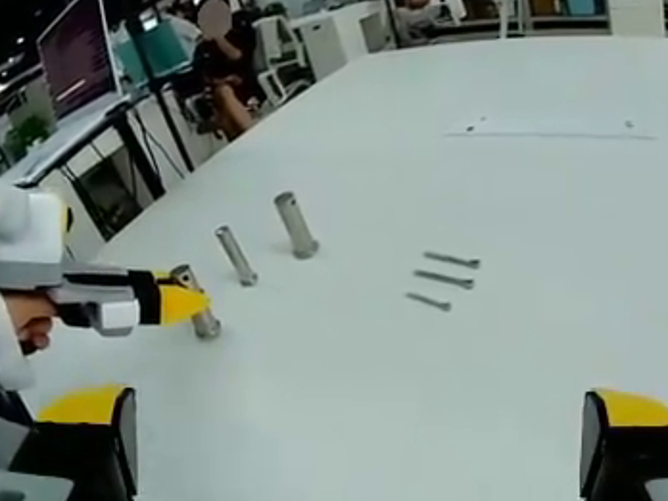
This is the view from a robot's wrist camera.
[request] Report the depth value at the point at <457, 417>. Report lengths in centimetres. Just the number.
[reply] 22.1
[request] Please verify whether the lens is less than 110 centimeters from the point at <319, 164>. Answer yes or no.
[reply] yes
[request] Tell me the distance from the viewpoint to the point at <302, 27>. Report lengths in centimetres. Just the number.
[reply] 335.8
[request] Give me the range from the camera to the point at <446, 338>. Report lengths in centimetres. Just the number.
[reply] 27.1
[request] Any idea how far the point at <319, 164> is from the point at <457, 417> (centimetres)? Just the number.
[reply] 42.5
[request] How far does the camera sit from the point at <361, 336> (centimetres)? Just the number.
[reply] 29.8
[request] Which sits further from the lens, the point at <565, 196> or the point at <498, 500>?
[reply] point at <565, 196>
